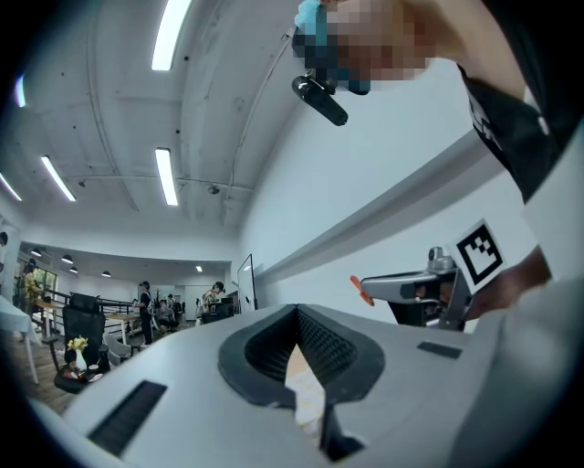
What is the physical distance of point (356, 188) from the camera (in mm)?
678

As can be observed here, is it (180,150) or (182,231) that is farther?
(182,231)

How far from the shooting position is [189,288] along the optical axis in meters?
4.36

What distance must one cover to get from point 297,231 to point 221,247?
2851mm

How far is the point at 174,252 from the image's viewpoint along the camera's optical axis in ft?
8.66

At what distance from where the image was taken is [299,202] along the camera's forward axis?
44.56 inches

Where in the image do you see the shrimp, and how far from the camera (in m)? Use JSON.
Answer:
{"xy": [362, 291], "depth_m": 0.193}

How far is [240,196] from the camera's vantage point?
8.509 feet

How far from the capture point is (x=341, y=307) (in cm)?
88.4

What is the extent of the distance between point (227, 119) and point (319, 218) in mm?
1887

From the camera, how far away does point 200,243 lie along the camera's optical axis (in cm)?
302.6

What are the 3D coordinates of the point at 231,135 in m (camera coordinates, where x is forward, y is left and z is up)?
(1.670, 0.908, 1.459)

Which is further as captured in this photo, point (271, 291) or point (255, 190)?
point (255, 190)

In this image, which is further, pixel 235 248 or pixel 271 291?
pixel 235 248

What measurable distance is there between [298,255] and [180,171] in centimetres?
263.5

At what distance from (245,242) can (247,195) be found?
3.141 ft

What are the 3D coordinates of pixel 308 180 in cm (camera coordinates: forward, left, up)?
(104.1, -12.4, 43.0)

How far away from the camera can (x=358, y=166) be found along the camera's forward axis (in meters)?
0.67
